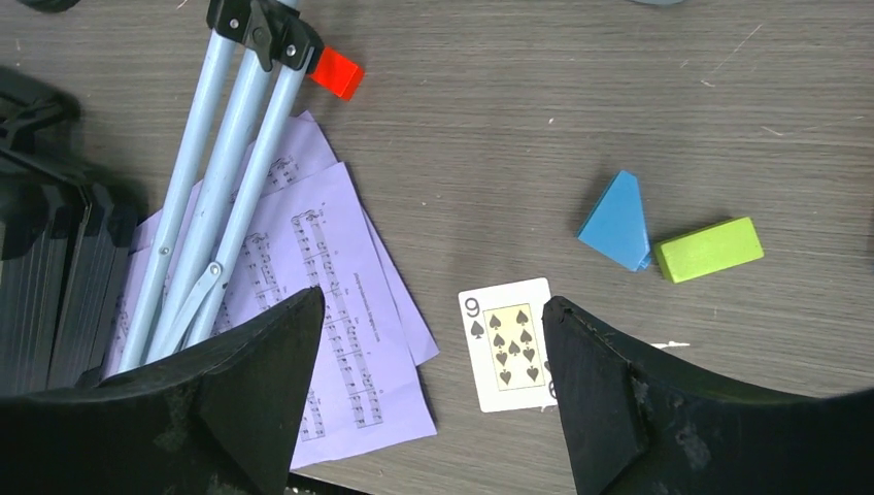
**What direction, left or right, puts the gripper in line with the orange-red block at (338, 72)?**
The answer is left.

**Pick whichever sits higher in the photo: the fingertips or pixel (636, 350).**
The fingertips are higher in the photo.

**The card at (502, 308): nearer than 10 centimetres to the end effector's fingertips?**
No

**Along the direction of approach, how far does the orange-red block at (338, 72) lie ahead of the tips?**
Roughly 0.215 metres ahead of the tips.

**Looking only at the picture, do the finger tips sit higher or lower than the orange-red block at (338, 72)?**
In the picture, the finger tips appear lower than the orange-red block at (338, 72).

